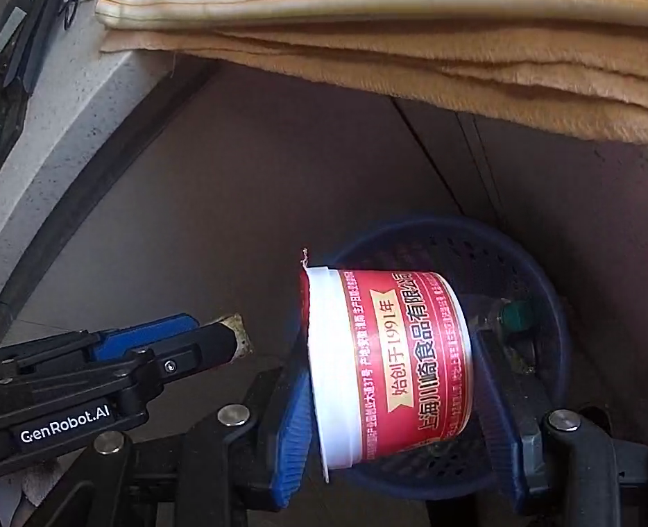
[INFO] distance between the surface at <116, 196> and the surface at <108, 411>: 9.6 inches
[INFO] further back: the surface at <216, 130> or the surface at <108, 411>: The surface at <216, 130>
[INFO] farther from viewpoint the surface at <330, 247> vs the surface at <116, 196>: The surface at <330, 247>
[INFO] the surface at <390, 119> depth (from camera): 15.5 inches
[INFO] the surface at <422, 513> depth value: 32.9 inches
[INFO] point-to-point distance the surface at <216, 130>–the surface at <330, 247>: 10.7 inches
